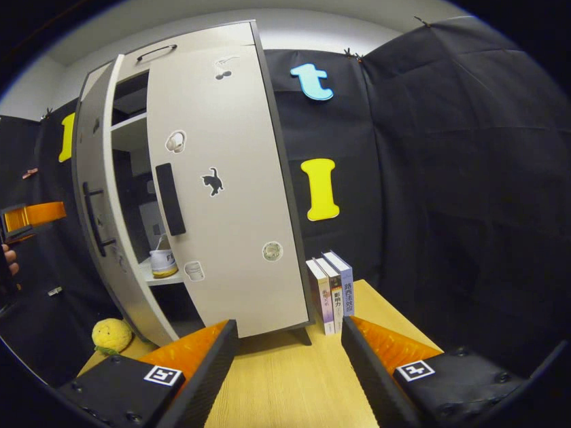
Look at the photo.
The vector from the surface at 319,265 to the white shoe near 164,261 has a length of 425 mm.
From the lens, the white shoe near 164,261 is about 447 mm away.
Checking the surface at 305,373 against the surface at 192,337, the one with less depth is the surface at 192,337.
The nearer to the camera, of the surface at 215,176 and the surface at 319,265, is the surface at 215,176.
The distance from the camera to the surface at 388,135 comes out to 864 mm.
Checking the surface at 210,156 against the surface at 138,348, the one with less depth is the surface at 210,156.
